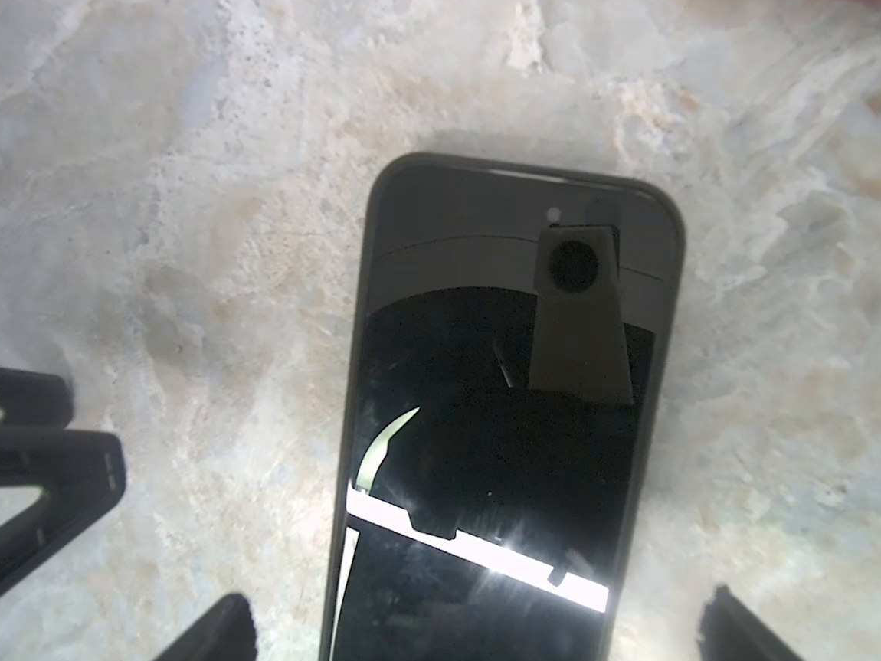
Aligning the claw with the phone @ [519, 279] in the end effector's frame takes one centimetre right and four centimetres up.
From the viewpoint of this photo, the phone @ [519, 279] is twelve centimetres away.
